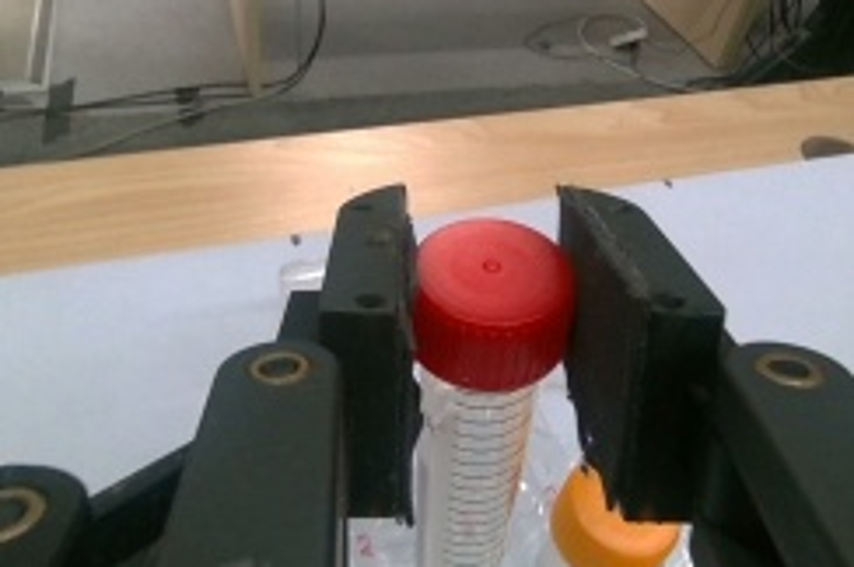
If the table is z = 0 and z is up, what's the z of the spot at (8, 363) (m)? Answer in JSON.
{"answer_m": 0.00}
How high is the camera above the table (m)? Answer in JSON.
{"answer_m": 0.24}
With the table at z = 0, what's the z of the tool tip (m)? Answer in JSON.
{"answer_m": 0.16}
